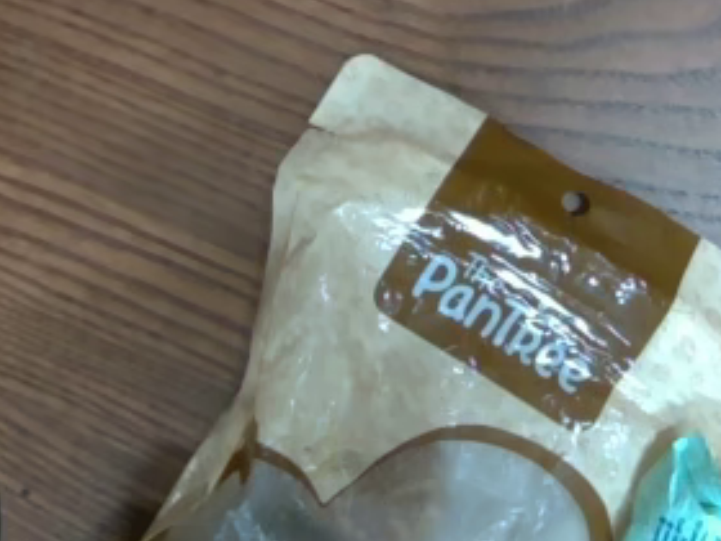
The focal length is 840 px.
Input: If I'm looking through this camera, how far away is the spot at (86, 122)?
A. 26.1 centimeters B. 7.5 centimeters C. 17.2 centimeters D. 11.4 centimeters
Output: A
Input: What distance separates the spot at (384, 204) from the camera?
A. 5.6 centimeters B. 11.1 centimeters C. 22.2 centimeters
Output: C
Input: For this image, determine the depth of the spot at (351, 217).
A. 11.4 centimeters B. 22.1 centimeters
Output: B
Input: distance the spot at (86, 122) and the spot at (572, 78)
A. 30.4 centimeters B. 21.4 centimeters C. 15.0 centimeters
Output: C
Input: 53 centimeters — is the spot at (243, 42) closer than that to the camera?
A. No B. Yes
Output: B
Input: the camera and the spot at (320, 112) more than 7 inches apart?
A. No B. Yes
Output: B
